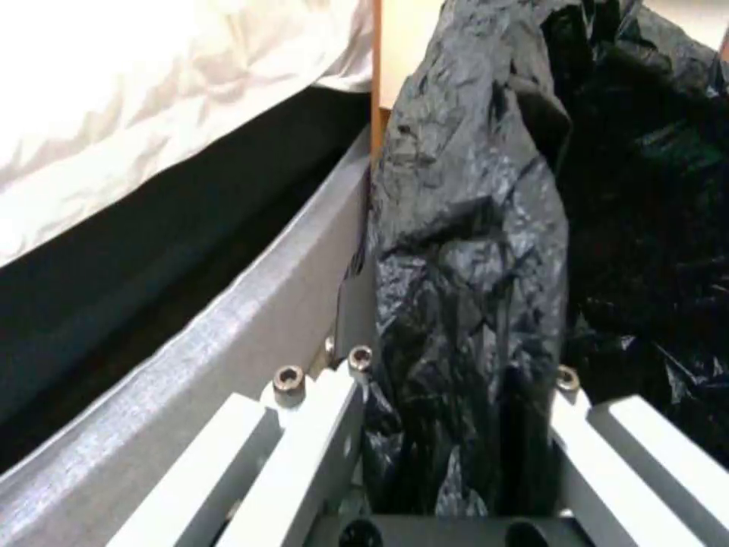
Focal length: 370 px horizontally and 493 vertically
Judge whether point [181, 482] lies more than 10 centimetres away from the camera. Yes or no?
No.
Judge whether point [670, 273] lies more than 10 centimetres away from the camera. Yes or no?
Yes.
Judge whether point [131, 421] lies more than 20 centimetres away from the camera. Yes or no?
Yes.
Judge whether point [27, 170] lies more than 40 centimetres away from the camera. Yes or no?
No.
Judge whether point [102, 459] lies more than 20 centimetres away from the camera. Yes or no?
Yes.
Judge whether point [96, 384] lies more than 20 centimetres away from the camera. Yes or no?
Yes.
